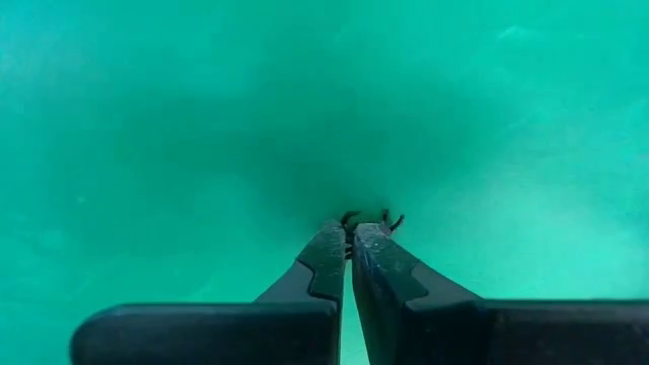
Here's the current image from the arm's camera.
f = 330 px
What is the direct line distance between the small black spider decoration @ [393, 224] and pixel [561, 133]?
A string stretched from the small black spider decoration @ [393, 224] to pixel [561, 133] would measure 59 mm.
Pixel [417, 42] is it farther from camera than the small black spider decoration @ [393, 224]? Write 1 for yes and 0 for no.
0
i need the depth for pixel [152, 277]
The depth of pixel [152, 277] is 111 mm.
